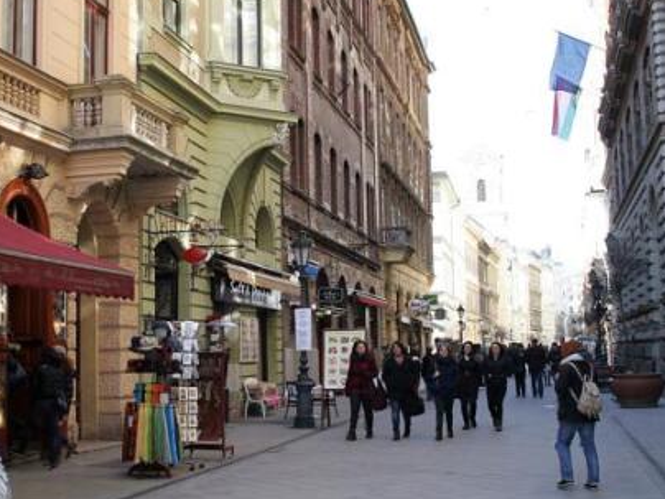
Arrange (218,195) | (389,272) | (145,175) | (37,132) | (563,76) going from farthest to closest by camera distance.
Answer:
1. (389,272)
2. (563,76)
3. (218,195)
4. (145,175)
5. (37,132)

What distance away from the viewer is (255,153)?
22.1 m

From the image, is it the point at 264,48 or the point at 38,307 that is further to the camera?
the point at 264,48

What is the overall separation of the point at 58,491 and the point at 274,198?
14918mm

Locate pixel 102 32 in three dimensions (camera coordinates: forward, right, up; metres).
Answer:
(16.82, -4.04, 3.82)

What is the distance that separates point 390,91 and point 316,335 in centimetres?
1897

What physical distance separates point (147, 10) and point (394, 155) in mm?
30928

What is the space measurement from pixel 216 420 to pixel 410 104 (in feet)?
138

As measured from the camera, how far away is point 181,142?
56.2ft

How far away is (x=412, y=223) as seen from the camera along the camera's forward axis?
53819 millimetres

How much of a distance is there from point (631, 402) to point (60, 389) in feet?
53.1

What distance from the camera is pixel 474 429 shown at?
19885mm

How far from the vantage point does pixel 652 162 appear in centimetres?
3260

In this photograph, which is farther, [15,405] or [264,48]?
[264,48]

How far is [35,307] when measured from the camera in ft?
48.4

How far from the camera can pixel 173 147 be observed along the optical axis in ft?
54.9

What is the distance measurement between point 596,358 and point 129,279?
31.2 metres

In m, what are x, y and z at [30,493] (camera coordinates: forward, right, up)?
(10.99, -3.49, -2.81)

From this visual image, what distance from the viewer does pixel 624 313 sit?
46.0 metres

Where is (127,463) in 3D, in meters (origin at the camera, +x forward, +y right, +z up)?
(13.48, -2.90, -3.02)

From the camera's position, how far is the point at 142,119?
1541 centimetres

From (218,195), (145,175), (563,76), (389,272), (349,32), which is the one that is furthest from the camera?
(389,272)

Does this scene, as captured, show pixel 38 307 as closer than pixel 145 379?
Yes
